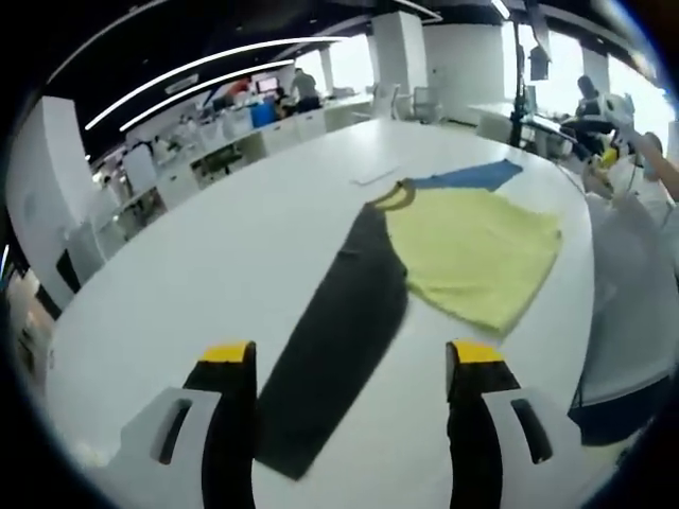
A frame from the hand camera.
the point at (405, 391) depth estimate: 19.8cm
the big white table at (191, 286) to the point at (310, 390) depth separation: 14.7cm
the point at (172, 258) range from camera: 44.2cm
the point at (189, 117) or the point at (373, 198) farther away: The point at (189, 117)
the point at (429, 424) camera range: 16.5cm
the point at (492, 99) observed depth: 311.2cm
